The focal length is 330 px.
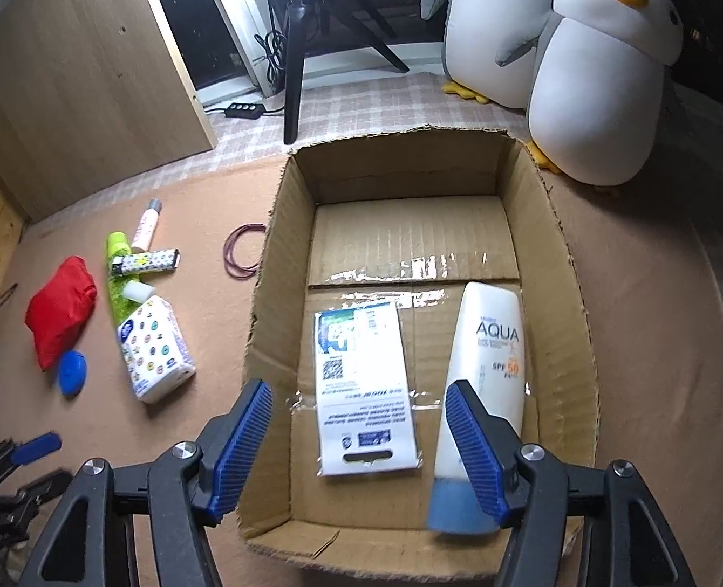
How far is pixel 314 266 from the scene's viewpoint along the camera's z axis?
0.248 meters

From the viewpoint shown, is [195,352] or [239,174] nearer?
[195,352]

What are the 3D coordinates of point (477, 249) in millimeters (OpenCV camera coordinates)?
(84, -32, 230)

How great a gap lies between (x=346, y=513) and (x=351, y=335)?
11.5 cm

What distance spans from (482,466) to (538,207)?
169 millimetres

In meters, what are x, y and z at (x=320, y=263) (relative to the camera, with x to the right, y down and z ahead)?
(-0.031, -0.022, 0.248)

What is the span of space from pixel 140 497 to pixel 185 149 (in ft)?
1.401

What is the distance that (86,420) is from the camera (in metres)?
0.235

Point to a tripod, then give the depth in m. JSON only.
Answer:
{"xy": [302, 49], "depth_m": 0.274}

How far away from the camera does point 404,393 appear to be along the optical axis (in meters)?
0.187

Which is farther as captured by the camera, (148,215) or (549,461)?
(148,215)

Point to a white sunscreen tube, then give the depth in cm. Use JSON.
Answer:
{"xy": [485, 378], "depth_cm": 16.3}

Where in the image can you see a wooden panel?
(81, 82)

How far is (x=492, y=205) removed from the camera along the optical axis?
0.245 metres

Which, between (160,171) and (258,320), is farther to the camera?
(160,171)

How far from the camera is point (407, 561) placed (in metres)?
0.119

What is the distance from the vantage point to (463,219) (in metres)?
0.244

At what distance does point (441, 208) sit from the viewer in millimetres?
252

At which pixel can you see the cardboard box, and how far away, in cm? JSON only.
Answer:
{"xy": [575, 304], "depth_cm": 14.7}

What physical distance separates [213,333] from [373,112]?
28.5 cm

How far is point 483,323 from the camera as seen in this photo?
0.588 ft
